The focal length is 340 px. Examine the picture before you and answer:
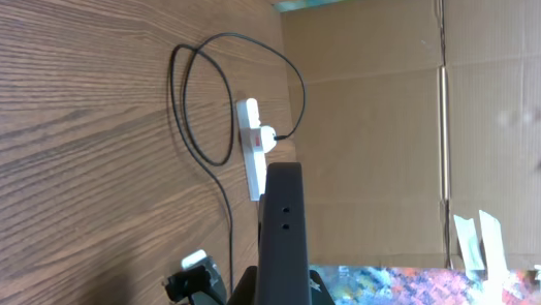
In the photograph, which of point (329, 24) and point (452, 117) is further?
point (329, 24)

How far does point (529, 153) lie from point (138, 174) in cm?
95.7

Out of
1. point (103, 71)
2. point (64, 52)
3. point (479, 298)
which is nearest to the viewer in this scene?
point (64, 52)

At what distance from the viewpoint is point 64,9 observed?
1.053 feet

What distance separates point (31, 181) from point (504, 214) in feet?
3.47

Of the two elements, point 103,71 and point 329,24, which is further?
point 329,24

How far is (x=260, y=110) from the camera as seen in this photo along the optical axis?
0.79 m

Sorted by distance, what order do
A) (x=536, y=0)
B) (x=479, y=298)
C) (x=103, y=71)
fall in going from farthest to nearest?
(x=479, y=298) > (x=536, y=0) > (x=103, y=71)

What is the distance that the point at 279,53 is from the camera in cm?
95.7

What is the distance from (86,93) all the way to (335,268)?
952 millimetres

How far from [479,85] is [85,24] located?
90.8 centimetres

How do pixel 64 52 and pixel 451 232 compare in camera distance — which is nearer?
pixel 64 52

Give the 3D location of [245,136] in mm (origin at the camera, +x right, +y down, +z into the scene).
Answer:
(-49, -30, 664)

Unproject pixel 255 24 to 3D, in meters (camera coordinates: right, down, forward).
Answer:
(-0.034, -0.299, 0.797)

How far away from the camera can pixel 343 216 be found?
1.04 metres

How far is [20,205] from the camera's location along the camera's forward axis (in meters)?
0.27

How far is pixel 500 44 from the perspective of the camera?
84.0cm

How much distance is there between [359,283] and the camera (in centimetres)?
106.4

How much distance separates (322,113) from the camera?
1015 mm

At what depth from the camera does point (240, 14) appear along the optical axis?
713mm

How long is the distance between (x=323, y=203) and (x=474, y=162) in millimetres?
448

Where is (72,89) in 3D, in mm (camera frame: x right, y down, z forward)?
(-183, -58, 321)

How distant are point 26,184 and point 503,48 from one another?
3.344 feet
